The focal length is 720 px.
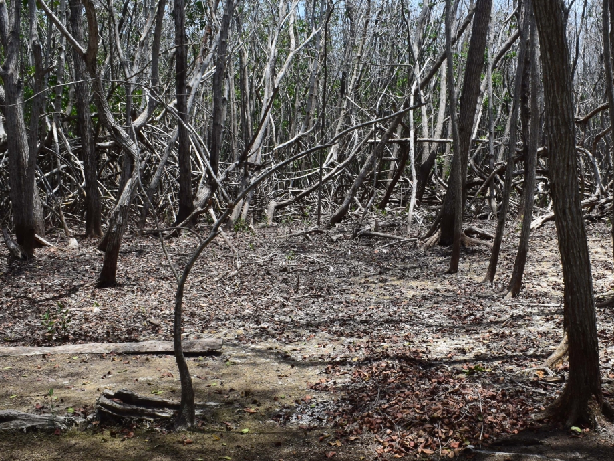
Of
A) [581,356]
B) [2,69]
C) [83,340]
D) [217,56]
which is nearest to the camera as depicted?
[581,356]

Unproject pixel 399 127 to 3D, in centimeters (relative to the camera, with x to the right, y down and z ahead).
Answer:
(161, -179, 1237)

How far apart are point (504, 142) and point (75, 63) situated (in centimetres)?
730

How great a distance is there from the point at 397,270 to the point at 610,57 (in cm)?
362

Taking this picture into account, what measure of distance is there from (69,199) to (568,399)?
32.1 feet

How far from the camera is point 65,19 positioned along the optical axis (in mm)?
13281

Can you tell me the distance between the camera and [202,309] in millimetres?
6755

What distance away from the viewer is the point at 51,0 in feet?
46.0

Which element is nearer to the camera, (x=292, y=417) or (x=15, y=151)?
(x=292, y=417)

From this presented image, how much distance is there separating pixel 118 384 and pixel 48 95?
7.45m

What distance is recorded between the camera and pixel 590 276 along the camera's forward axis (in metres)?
3.72

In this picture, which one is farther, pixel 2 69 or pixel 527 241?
pixel 2 69

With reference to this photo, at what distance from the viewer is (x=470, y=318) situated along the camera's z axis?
6021 millimetres

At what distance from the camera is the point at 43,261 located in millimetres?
8739

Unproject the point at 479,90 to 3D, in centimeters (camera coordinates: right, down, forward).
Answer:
(219, -178, 896)

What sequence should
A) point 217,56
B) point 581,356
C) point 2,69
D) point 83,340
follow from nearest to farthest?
point 581,356 → point 83,340 → point 2,69 → point 217,56

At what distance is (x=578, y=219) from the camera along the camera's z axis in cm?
376

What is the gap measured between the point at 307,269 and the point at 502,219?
2.48 meters

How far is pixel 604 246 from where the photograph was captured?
382 inches

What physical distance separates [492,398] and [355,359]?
47.8 inches

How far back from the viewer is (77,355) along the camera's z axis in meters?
5.48

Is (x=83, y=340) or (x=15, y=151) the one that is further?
(x=15, y=151)

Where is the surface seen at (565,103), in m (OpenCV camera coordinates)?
(1.36, -0.67, 3.67)
